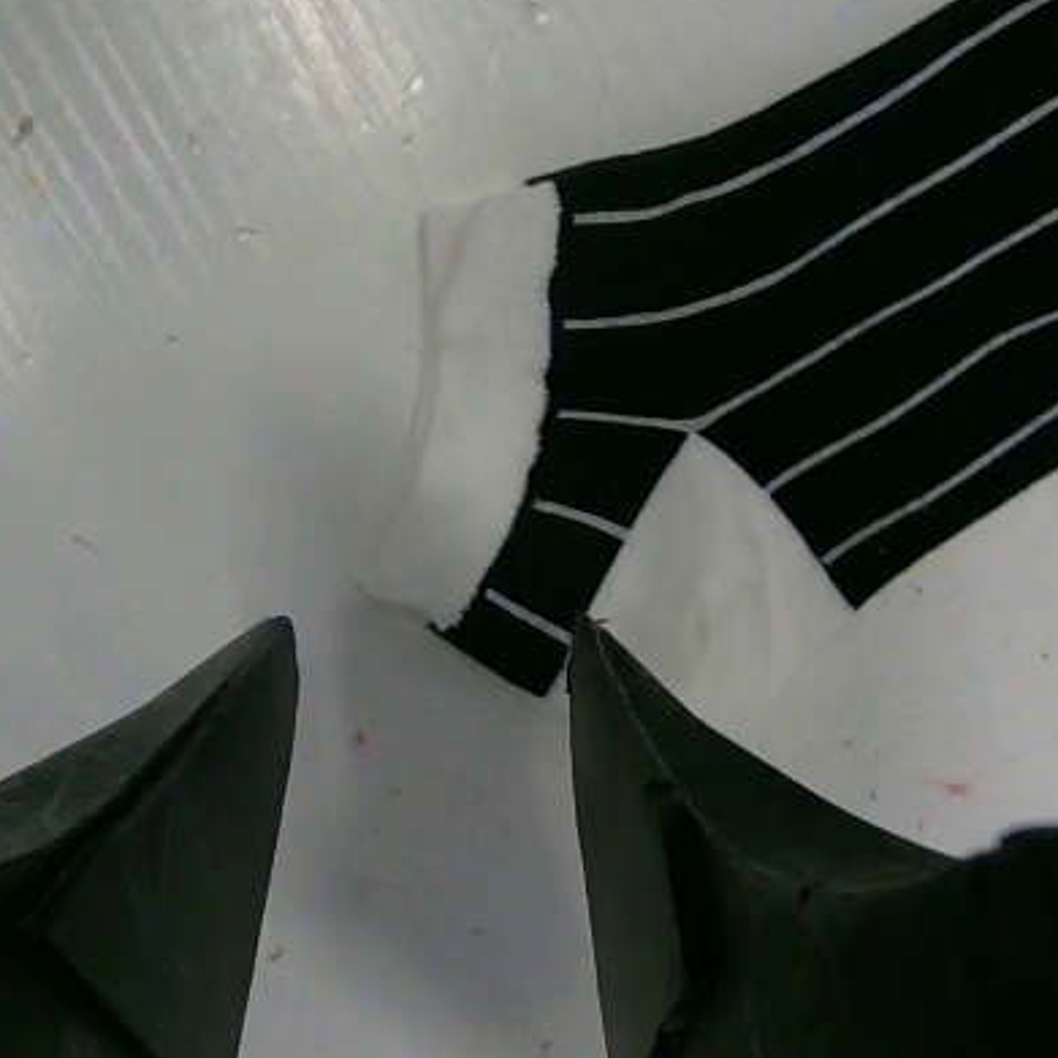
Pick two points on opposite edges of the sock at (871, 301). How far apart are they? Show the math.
Actual size ≈ 8.1 cm
Endpoints: (782, 100), (970, 524)
Size in pixels = √((970 − 782)² + (524 − 100)²) = 464 px
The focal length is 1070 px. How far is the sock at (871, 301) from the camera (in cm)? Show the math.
Depth = focal length × actual size / size in pixels = 1070 × 8.1 / 464 = 18.7 cm
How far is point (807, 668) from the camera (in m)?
0.194
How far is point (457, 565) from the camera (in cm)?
17.8
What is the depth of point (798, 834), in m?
0.077
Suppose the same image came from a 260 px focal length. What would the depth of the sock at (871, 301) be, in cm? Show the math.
Depth = focal length × actual size / size in pixels = 260 × 8.1 / 464 = 4.5 cm
